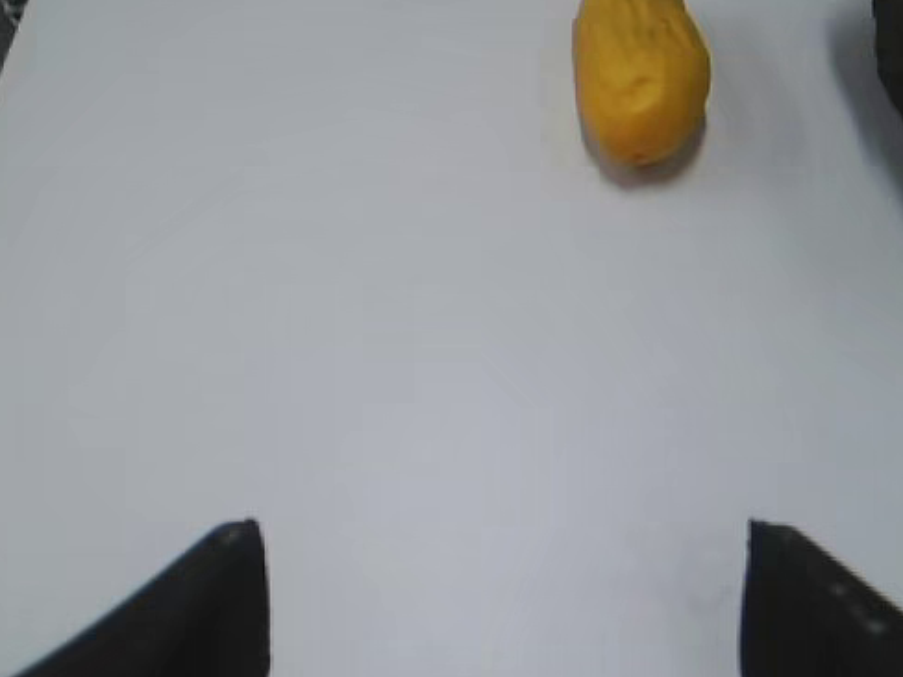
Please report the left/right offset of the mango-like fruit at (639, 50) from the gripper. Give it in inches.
Just about 2.6 inches to the right.
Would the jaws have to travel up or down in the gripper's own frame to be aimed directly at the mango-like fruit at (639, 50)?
Move up.
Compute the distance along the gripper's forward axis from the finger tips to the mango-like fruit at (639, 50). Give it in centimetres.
Around 33.9 centimetres to go.
